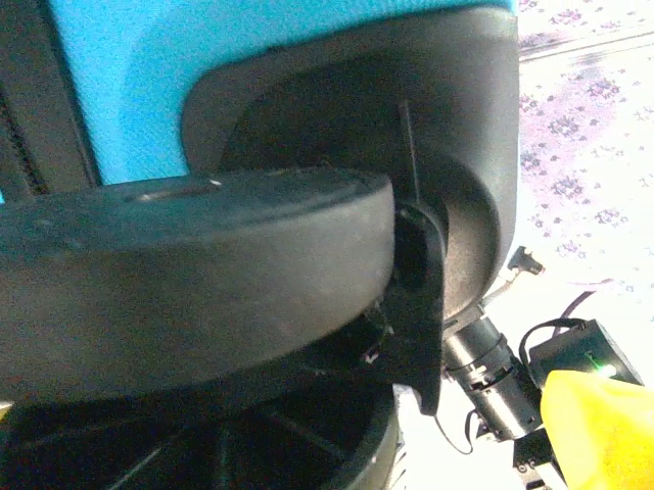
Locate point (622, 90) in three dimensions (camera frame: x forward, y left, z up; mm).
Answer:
(690, -507, 271)

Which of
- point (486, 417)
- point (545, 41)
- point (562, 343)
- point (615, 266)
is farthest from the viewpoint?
point (545, 41)

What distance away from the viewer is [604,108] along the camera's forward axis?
27.51 inches

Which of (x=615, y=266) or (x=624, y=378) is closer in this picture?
(x=624, y=378)

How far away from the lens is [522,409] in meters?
0.33

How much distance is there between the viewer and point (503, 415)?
335mm

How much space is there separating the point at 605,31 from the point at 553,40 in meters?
0.08

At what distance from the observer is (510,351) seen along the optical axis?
0.35m

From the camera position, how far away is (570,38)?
70.4cm

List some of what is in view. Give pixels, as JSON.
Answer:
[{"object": "black wheel", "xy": [183, 265]}]

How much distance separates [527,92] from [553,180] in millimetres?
182

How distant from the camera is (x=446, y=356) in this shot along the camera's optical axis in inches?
13.99

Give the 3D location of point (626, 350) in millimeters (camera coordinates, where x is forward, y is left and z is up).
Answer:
(632, -471, -168)

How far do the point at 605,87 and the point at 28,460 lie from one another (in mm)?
891

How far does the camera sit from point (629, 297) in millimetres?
643

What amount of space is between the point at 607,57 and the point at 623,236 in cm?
32.4

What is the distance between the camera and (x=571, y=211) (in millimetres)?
700
